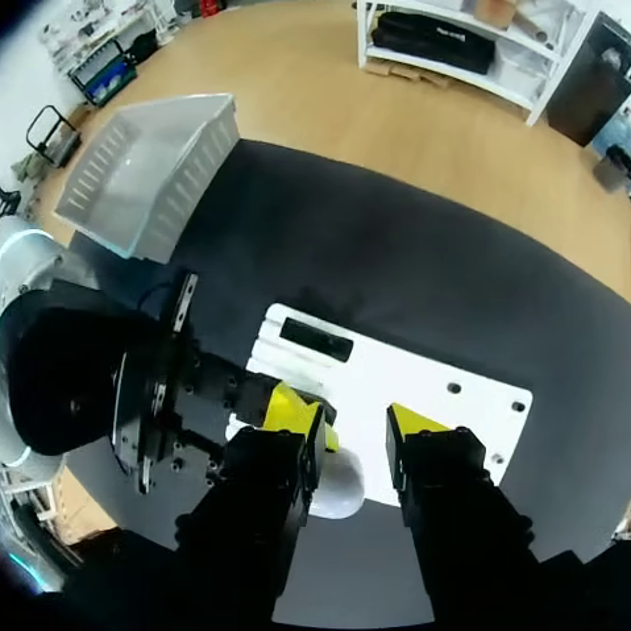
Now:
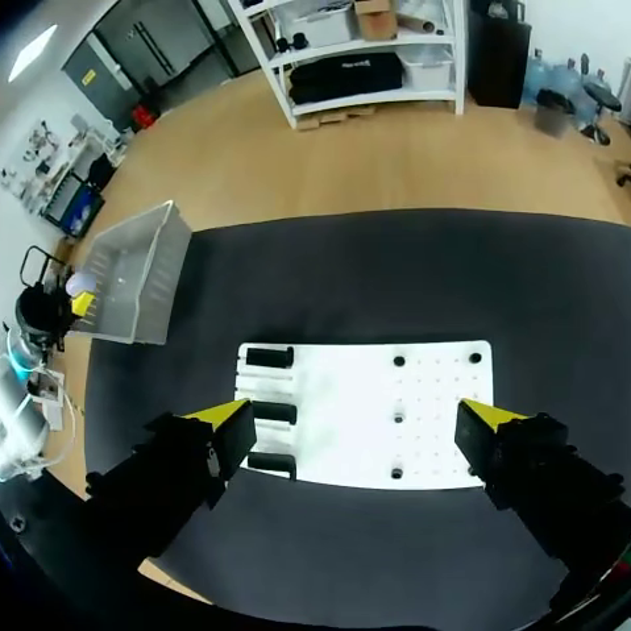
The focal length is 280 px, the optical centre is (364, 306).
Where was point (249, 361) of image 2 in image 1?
[285, 333]
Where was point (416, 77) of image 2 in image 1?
[505, 73]
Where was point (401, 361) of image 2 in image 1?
[456, 389]
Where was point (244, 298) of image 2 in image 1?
[289, 246]
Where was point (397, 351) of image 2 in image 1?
[454, 376]
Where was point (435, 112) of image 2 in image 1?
[506, 112]
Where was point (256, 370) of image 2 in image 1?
[288, 345]
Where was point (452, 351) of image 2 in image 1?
[502, 392]
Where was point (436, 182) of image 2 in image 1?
[483, 179]
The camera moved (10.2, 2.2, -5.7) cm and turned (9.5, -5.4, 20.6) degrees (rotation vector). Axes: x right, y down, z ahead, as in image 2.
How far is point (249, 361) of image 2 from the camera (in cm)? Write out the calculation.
Match in image 1: (285, 333)
Lens distortion: too large to triangulate
Estimated depth ≈ 29.6 cm
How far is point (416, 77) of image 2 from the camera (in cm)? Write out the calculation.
Match in image 1: (505, 73)
Lens distortion: too large to triangulate
Estimated depth ≈ 125.6 cm
